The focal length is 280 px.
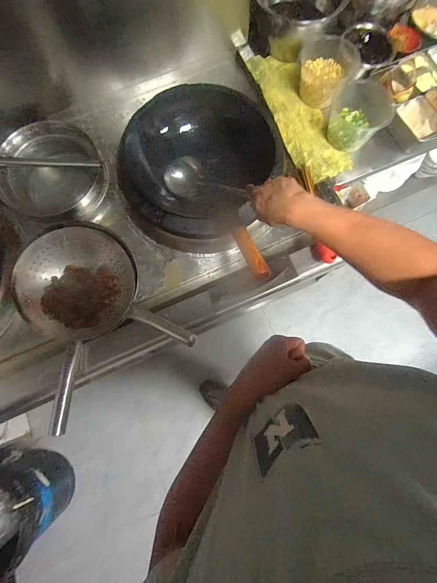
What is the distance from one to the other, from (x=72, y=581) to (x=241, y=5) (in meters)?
2.400

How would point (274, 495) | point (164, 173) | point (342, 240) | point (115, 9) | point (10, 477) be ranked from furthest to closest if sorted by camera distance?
point (10, 477) > point (115, 9) > point (164, 173) > point (342, 240) > point (274, 495)

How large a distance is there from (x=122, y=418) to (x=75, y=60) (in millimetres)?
1487

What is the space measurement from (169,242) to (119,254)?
0.144 m

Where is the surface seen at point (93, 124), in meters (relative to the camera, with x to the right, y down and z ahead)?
(-0.429, -0.571, 0.974)

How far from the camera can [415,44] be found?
94.7 cm

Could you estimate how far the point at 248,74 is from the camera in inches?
38.18

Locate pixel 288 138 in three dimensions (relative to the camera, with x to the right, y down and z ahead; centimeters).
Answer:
(21.6, -46.9, 87.4)

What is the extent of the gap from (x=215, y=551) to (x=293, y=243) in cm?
71.3

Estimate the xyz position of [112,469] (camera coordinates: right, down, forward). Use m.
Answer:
(-0.506, 0.847, 1.352)

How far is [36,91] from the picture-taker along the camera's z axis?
101.0 centimetres

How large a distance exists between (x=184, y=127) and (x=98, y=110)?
1.401 feet

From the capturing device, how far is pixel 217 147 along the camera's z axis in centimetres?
81.1

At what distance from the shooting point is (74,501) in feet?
4.206

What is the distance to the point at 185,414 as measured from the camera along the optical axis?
1427 millimetres

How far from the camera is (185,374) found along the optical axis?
1.442 m

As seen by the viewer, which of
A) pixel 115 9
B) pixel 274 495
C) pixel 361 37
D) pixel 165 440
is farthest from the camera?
pixel 165 440

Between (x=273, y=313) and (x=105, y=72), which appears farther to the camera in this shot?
(x=273, y=313)

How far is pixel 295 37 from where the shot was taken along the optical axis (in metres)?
0.912

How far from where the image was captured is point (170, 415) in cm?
142.1

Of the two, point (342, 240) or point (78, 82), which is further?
point (78, 82)

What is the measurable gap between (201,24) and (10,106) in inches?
28.88
